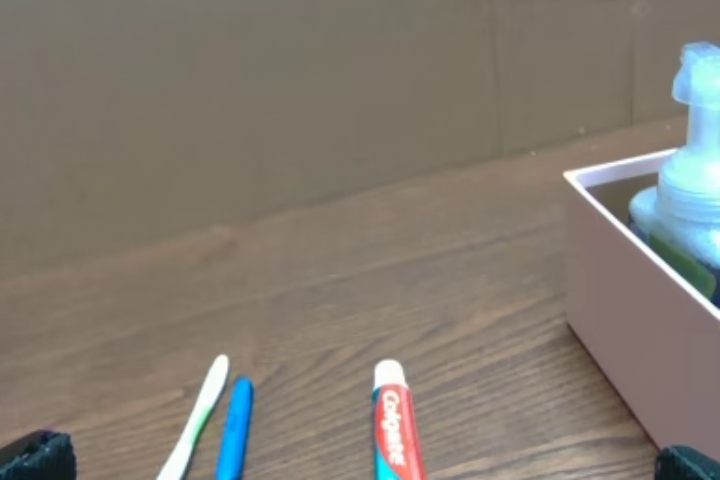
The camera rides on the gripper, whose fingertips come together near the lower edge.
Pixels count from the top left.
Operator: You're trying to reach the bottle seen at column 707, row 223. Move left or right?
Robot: Right.
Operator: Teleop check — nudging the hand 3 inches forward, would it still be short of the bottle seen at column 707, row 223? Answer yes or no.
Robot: Yes.
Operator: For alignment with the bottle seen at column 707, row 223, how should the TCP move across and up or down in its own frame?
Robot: Right: 5.8 inches; down: 1.1 inches.
